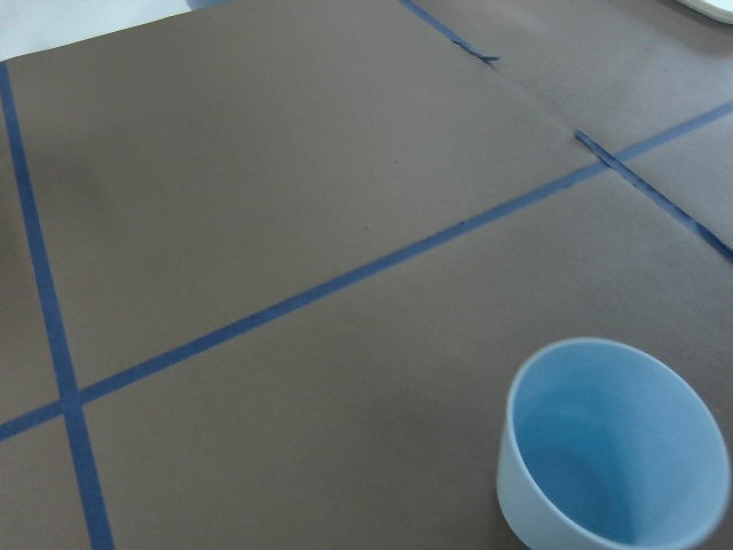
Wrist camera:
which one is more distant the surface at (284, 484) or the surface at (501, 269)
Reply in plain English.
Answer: Of the surface at (284, 484) and the surface at (501, 269), the more distant from the viewpoint is the surface at (501, 269).
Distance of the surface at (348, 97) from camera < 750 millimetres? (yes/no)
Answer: Yes
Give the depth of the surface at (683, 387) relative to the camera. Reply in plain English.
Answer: The surface at (683, 387) lies at roughly 204 millimetres from the camera.
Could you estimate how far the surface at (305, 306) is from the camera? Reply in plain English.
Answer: The depth of the surface at (305, 306) is 332 millimetres.
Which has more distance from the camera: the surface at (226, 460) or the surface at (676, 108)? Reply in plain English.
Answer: Of the surface at (676, 108) and the surface at (226, 460), the one with the larger depth is the surface at (676, 108).
